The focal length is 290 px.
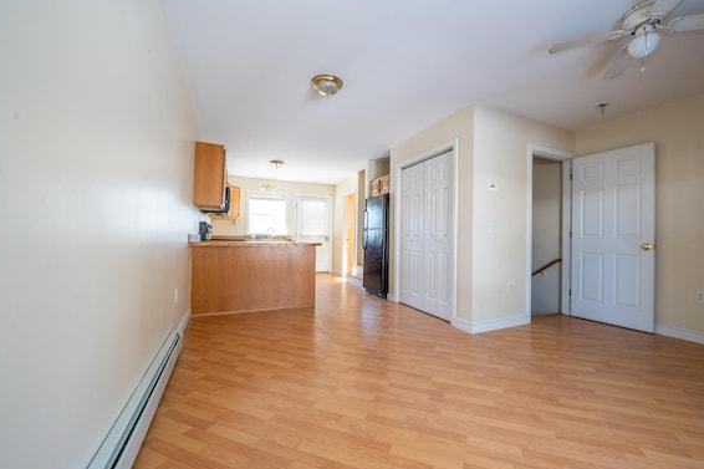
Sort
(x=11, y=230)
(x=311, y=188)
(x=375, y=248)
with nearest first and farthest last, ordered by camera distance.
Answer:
(x=11, y=230)
(x=375, y=248)
(x=311, y=188)

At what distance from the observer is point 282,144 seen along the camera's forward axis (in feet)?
15.7

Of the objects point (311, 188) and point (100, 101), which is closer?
point (100, 101)

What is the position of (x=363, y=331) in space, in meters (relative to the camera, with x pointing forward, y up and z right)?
(3.05, -1.03, 0.14)

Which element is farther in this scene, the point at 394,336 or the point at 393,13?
the point at 394,336

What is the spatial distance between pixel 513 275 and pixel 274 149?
13.7ft

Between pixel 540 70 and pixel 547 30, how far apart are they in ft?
1.75

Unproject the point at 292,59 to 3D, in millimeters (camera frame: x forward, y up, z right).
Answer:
(2453, 1469, -481)

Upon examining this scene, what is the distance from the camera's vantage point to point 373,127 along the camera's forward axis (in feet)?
12.8

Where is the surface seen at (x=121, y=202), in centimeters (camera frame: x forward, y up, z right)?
(131, 14, -100)

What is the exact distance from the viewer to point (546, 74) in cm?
249

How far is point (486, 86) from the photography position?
2723 millimetres

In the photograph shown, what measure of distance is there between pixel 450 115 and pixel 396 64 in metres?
1.27

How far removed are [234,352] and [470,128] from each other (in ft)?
10.6

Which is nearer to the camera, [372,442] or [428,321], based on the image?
[372,442]

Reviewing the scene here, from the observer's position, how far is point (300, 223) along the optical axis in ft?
25.7

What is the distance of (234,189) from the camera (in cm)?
649

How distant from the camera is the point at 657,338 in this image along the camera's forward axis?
9.30 ft

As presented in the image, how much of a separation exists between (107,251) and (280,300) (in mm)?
2944

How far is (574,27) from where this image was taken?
1.94 m

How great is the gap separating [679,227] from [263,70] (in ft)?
14.8

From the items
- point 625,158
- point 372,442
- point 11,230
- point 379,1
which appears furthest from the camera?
point 625,158

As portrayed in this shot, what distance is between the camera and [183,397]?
179cm
